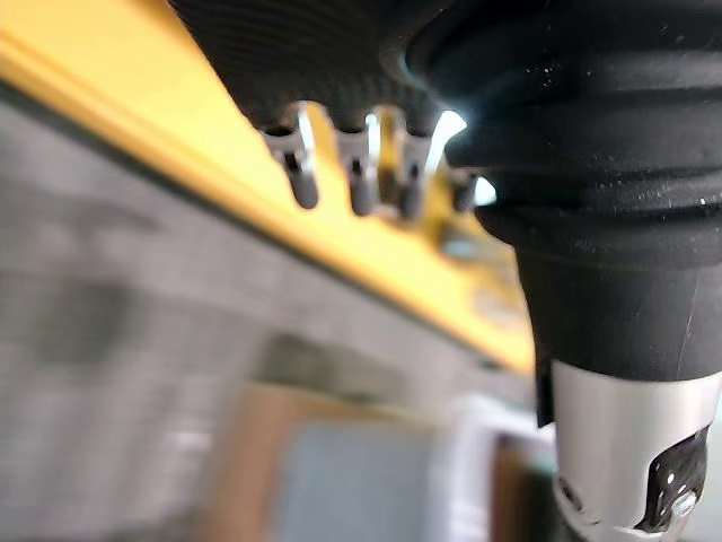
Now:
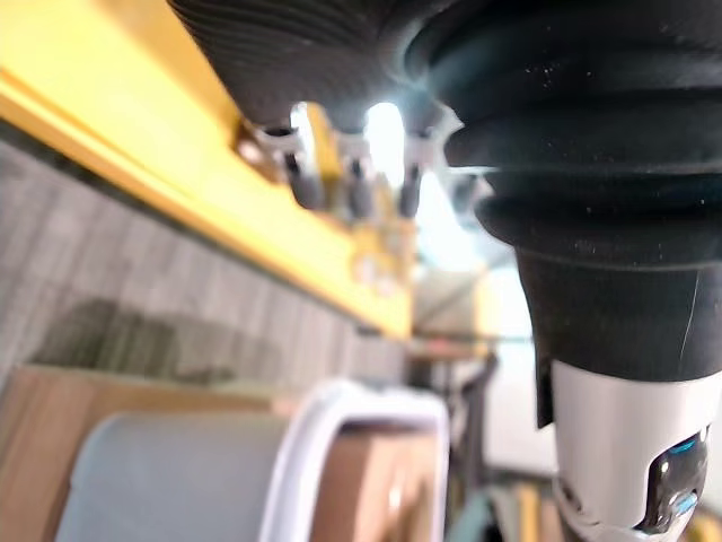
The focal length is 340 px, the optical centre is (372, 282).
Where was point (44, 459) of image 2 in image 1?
[265, 450]
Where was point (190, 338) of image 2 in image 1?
[341, 367]
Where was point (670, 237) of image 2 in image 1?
on the gripper
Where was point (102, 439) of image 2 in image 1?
[303, 438]
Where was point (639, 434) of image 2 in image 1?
on the gripper
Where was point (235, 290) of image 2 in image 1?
[372, 327]
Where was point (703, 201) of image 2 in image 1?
on the gripper
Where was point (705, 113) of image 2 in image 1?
on the gripper
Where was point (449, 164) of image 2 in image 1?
on the gripper
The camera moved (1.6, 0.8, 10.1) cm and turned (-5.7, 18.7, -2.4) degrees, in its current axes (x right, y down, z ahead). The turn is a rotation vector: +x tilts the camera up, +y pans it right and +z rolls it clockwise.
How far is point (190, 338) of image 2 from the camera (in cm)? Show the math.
Match in image 1: (341, 367)
Lens distortion: small
Corrected for the turn = (341, 367) rotated by (5.7, -18.7, 2.4) degrees = (220, 334)
Disparity in x = 220 - 190 = 30 px
Pixels from centre = 220 - 372 = -152 px
Depth = (focal length * move right - pixels from centre * move ahead) / disparity = (340 * 1.6 - (-152) * 10.1) / 30 = (544 - (-1535.2)) / 30 = 2079.2 / 30 = 69.3 cm
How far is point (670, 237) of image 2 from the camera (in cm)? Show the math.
Match in image 1: it moves with the camera, so can't triangulate
Depth by eye ~ 5.3 cm
